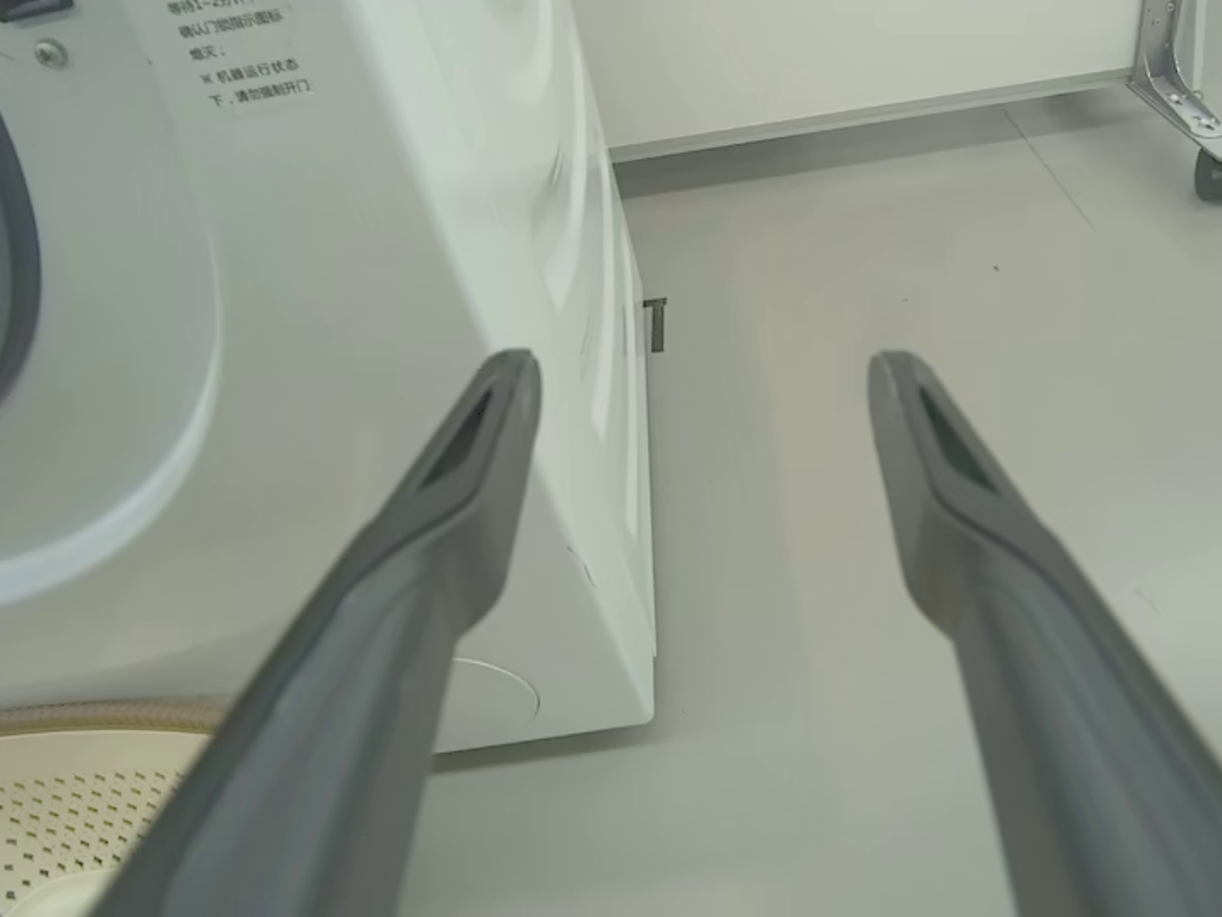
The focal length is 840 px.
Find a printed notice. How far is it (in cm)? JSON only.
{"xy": [218, 11], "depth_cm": 21.2}
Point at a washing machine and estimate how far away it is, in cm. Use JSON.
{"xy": [96, 185], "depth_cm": 25.7}
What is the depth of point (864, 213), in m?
0.874
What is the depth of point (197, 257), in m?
0.271
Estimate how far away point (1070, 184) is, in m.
0.847
